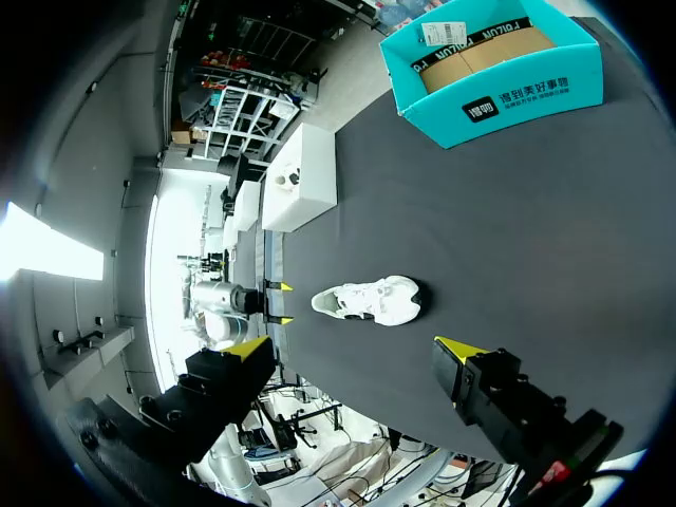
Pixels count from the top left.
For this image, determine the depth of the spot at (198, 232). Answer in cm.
about 368.3 cm
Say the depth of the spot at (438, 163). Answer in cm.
about 42.2 cm
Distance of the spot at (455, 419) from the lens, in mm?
about 346 mm
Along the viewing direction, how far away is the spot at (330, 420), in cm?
about 206.6 cm
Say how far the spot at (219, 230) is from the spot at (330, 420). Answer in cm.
about 342.9 cm
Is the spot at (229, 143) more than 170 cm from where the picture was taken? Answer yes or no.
yes
